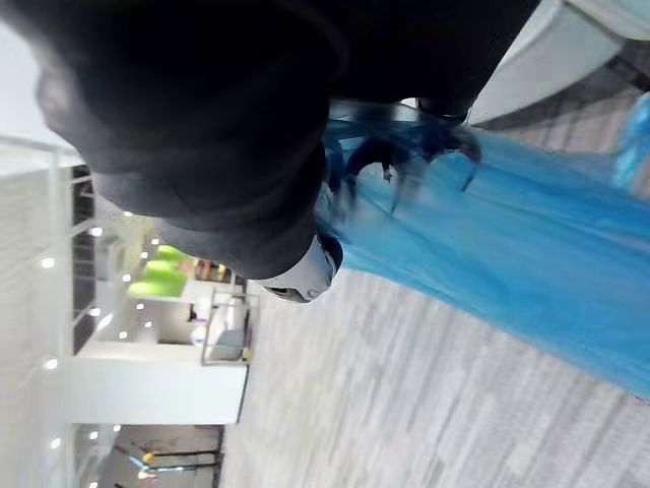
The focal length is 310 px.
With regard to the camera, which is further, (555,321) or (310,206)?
(555,321)

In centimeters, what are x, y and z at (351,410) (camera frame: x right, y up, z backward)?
(14.4, -65.1, -129.0)

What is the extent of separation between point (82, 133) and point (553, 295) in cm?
14.9

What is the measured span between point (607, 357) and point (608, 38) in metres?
0.45

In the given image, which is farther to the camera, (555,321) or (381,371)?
(381,371)

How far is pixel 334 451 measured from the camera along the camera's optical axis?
139.8cm

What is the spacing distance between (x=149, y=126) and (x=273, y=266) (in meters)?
0.05

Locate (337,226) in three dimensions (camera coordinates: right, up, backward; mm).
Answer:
(8, 11, -115)

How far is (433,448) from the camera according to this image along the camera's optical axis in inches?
33.78

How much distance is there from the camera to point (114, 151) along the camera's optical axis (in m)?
0.05

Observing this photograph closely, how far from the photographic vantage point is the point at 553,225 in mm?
113

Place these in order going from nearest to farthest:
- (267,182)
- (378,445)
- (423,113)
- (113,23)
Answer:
(113,23) < (267,182) < (423,113) < (378,445)

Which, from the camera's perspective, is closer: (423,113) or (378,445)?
(423,113)

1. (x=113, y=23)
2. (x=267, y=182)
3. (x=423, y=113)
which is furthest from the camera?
(x=423, y=113)

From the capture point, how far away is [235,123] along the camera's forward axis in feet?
0.16

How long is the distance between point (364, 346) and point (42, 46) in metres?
1.32

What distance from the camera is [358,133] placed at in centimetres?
9.9

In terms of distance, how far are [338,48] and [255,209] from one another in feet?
0.11

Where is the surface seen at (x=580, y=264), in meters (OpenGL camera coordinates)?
(0.098, -0.003, -0.114)

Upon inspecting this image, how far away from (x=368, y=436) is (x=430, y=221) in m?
1.24

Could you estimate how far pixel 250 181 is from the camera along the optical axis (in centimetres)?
5.5

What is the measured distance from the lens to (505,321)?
0.13 meters

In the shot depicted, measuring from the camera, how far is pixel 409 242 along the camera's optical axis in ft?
0.38
